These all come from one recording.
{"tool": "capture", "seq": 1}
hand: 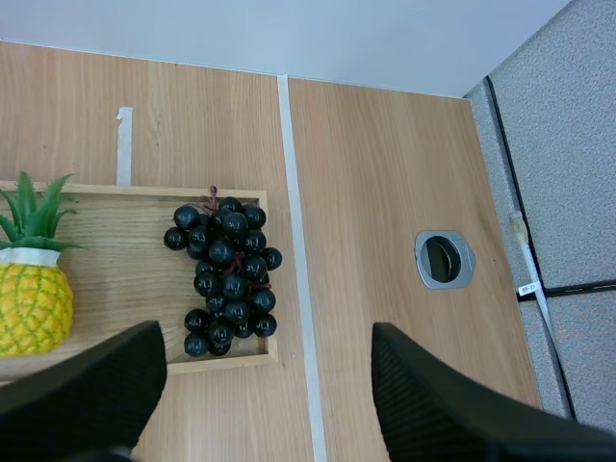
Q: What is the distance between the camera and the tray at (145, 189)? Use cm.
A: About 33.0cm.
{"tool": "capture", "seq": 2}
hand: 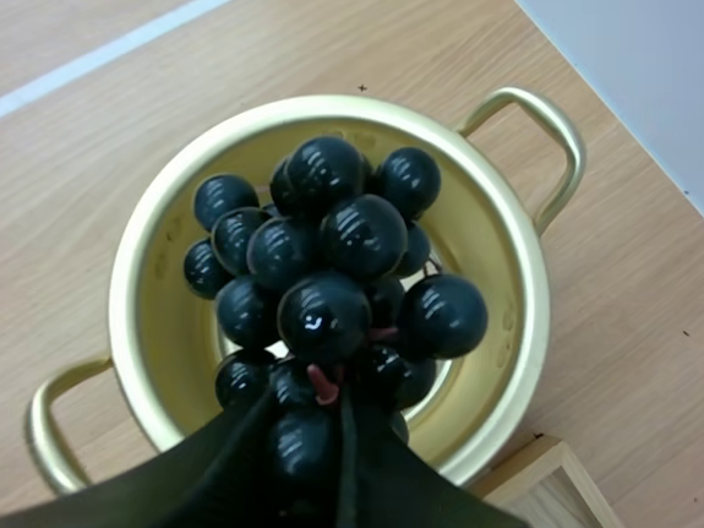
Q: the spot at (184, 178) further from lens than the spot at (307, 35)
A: No.
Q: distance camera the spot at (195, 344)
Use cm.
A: About 21.0cm.
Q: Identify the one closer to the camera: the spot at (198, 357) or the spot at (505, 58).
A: The spot at (198, 357).
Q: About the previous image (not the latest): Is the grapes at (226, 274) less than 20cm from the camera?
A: No.
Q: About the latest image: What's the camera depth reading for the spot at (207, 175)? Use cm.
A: About 19.8cm.
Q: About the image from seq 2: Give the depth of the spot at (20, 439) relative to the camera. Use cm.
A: About 23.3cm.
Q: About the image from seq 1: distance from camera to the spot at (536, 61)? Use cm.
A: About 41.5cm.
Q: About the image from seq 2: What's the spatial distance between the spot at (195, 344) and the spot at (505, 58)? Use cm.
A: About 24.5cm.
